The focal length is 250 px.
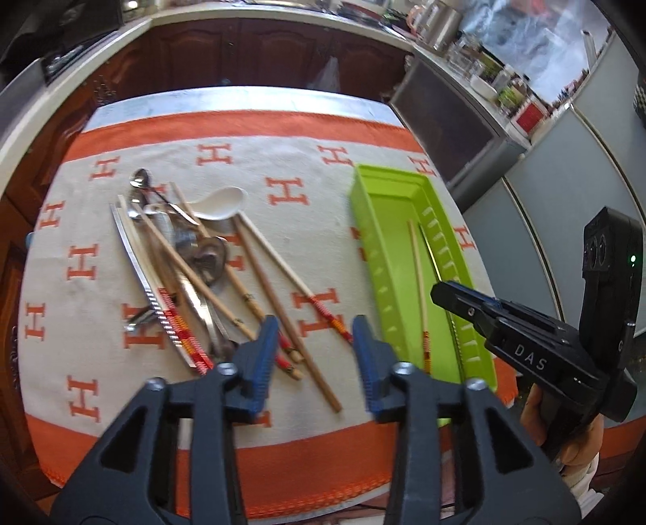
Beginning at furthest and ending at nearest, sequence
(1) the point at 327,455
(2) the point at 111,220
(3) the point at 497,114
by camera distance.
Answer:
1. (3) the point at 497,114
2. (2) the point at 111,220
3. (1) the point at 327,455

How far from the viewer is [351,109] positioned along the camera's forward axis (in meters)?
0.439

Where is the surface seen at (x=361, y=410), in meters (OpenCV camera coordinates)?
(0.042, 0.150, 0.200)

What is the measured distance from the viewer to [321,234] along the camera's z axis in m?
0.278

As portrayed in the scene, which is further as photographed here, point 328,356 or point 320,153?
point 320,153

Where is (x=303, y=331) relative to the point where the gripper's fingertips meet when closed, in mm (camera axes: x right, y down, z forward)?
(-12, 38, 94)

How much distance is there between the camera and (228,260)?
23.7 cm

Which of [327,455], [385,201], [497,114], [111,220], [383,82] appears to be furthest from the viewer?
[383,82]

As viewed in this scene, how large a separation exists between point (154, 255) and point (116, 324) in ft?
0.270

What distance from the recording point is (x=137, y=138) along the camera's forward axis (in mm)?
275

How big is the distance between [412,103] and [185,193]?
3.234 ft

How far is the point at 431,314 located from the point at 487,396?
0.225m

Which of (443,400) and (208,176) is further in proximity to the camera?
(208,176)

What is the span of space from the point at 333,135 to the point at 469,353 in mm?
373

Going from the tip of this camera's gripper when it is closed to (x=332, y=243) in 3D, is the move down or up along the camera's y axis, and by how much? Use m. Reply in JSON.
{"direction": "up", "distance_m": 0.046}

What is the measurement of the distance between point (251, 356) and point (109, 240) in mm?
245

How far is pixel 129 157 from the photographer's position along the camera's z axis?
0.258 m

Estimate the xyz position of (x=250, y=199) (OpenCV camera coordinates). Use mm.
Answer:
(-76, -63, 275)

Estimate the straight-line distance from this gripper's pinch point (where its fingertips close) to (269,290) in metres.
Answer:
0.110

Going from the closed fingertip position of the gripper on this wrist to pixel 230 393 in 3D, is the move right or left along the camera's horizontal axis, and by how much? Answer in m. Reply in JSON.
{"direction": "left", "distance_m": 0.028}

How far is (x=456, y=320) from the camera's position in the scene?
26.1cm

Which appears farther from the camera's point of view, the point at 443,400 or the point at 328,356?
the point at 328,356

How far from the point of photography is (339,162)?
34.3 cm

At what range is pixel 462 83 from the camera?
586 mm

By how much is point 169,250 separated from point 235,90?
363 millimetres

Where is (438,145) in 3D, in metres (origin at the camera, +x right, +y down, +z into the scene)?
(0.440, -0.390, 0.758)

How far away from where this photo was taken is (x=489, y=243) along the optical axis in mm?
614
